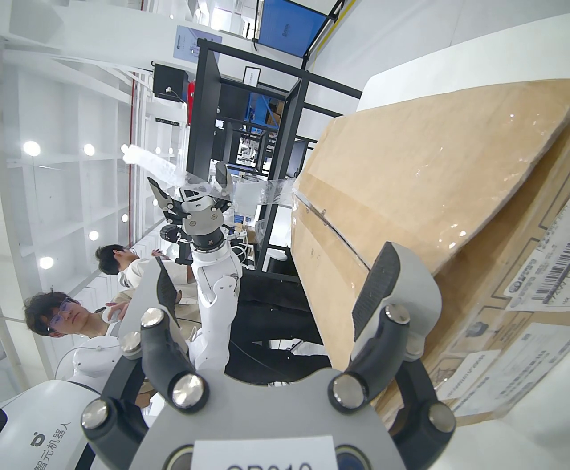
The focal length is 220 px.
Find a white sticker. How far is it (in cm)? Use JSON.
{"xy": [295, 452], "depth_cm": 5.6}
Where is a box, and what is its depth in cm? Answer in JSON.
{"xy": [464, 178], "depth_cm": 10.6}
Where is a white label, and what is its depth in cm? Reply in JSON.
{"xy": [475, 362], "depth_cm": 13.2}
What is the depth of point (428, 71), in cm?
35.2
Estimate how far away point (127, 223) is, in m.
5.293
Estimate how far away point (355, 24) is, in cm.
200.5
